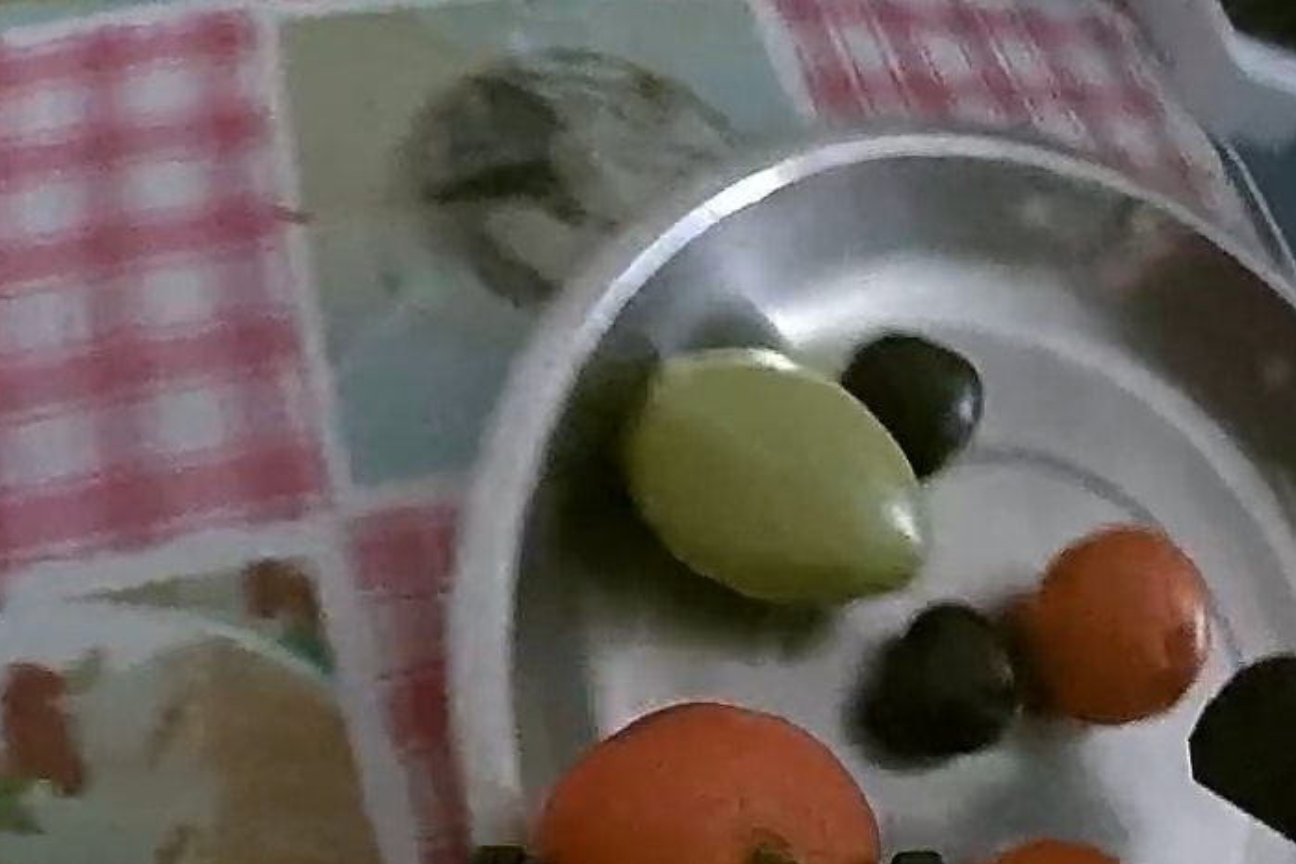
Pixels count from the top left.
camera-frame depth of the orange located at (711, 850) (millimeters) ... 116
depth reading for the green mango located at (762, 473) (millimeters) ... 179
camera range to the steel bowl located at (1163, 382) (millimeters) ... 251
